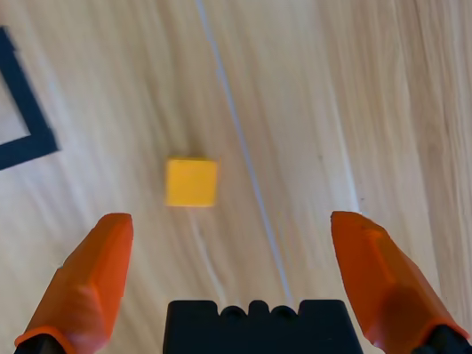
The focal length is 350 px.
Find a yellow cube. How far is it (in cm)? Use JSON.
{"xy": [190, 175], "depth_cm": 28.0}
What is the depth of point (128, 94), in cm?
29.4
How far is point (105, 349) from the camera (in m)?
0.341
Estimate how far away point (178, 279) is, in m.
0.340
